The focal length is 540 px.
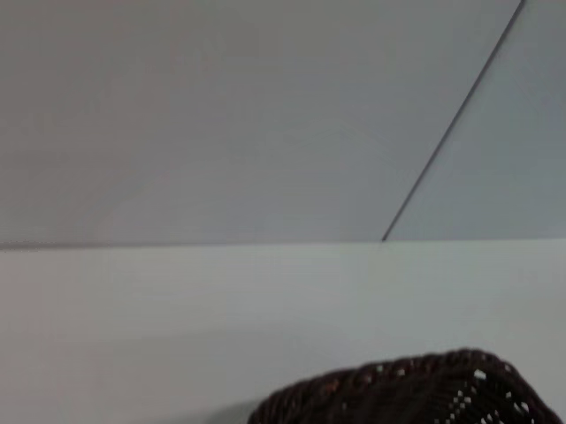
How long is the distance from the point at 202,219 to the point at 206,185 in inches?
1.57

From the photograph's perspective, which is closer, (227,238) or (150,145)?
(150,145)

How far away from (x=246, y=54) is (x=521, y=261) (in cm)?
41.3

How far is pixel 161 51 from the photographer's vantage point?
341mm

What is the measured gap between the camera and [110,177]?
1.317 ft

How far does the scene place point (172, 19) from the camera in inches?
12.94

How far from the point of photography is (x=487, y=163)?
0.524m

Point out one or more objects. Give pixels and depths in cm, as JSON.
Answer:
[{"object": "wall", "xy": [222, 116], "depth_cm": 38.9}]

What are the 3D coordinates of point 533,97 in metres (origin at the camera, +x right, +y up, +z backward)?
(0.226, 0.103, -0.479)

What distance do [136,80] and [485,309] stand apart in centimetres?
38.8

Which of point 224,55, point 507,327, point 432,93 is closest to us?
point 224,55

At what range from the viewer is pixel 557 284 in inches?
23.34

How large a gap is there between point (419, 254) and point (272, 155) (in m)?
0.222

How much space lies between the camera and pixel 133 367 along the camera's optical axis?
0.382 m

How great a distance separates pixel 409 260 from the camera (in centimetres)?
55.3

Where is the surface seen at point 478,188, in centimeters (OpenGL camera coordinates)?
(20.4, 2.6, -54.8)

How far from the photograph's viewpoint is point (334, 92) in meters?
0.403

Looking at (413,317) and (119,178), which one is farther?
(413,317)
